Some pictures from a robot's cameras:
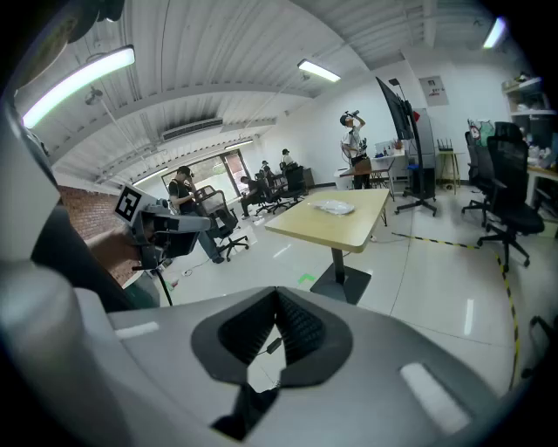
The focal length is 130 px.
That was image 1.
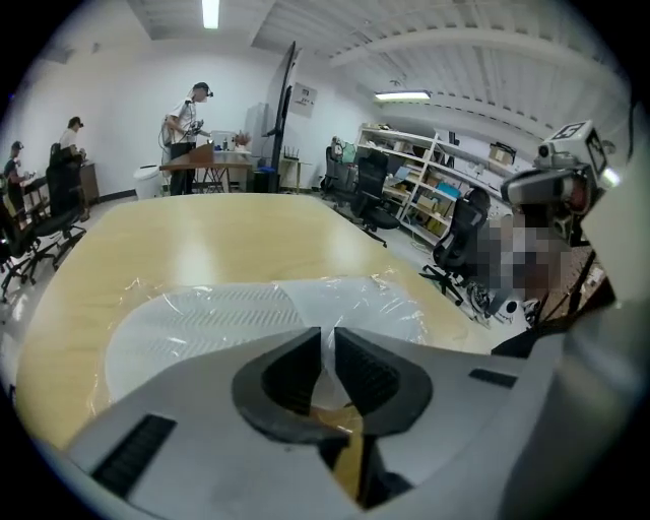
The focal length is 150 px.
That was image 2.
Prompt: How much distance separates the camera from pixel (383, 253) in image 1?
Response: approximately 1.10m

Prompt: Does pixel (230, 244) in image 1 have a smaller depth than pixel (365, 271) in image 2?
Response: no

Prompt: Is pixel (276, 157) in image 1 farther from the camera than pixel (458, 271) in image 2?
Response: yes

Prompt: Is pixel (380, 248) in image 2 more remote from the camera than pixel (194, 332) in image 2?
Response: yes

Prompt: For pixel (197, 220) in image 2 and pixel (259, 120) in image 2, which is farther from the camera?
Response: pixel (259, 120) in image 2

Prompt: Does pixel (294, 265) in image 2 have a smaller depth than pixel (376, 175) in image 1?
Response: yes

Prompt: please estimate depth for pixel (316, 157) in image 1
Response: approximately 3.80m

